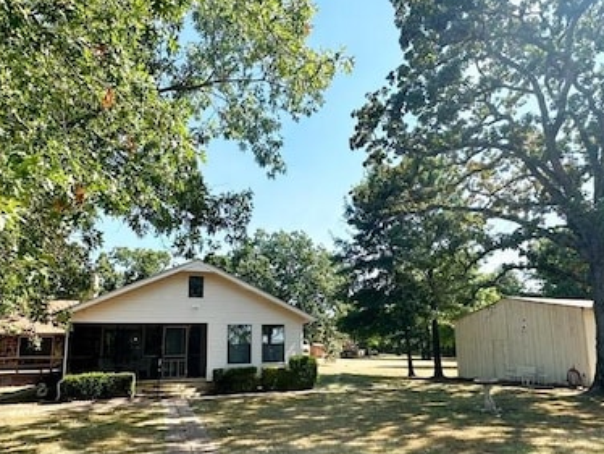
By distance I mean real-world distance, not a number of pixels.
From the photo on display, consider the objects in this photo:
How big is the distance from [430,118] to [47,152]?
11497 millimetres

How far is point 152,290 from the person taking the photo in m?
17.2

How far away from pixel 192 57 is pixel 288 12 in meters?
2.64

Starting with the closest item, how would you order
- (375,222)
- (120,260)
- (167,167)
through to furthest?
(167,167) → (375,222) → (120,260)

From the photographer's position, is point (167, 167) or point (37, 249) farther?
point (167, 167)

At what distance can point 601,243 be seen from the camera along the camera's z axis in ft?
45.9

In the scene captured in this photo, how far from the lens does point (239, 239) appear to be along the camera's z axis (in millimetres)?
10295

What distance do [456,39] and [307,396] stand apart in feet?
38.0

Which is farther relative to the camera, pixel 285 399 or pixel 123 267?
pixel 123 267

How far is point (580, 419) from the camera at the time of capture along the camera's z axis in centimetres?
949

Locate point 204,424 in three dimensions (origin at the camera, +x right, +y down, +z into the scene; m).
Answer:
(-2.24, 4.55, 9.80)

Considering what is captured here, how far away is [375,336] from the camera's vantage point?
82.7 ft

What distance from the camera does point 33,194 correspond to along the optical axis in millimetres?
3825

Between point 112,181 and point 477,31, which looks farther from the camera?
point 477,31

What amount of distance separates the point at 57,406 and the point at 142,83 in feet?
37.9

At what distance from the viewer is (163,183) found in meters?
7.12

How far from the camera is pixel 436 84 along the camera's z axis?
1277 centimetres

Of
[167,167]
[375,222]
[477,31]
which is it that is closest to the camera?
[167,167]

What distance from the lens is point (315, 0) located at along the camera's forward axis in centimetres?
795

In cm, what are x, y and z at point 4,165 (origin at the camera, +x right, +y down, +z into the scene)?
(-230, -45, 354)

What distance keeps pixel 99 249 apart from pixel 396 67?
988 centimetres

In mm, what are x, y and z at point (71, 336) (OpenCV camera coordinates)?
(-9785, 4754, 18664)

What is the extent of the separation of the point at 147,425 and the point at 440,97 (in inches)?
450
